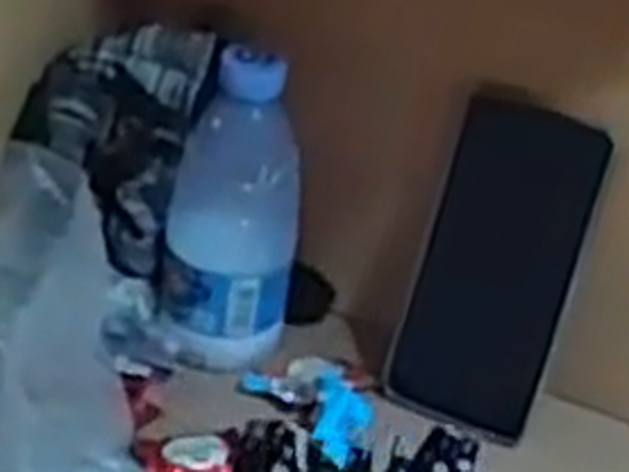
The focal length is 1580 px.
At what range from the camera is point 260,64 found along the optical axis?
0.727m

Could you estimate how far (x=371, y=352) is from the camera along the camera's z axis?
2.733 feet

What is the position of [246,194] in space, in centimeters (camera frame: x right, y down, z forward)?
(-3.2, -2.0, 73.9)

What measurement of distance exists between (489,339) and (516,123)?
0.343 feet

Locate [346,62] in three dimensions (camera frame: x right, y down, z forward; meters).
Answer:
(0.016, -0.087, 0.789)

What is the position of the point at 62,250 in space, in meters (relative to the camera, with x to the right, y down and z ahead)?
(-0.114, 0.007, 0.710)

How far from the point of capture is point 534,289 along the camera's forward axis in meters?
0.748

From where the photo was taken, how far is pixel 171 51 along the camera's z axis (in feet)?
2.404

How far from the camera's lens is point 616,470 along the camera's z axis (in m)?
0.772

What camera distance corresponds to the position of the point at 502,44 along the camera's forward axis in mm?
751

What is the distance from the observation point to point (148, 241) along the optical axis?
0.777 meters

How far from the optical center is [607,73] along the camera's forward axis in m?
0.737

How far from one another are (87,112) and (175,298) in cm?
10.7

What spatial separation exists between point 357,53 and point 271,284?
0.123m

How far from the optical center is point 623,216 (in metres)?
0.759

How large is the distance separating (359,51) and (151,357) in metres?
0.183
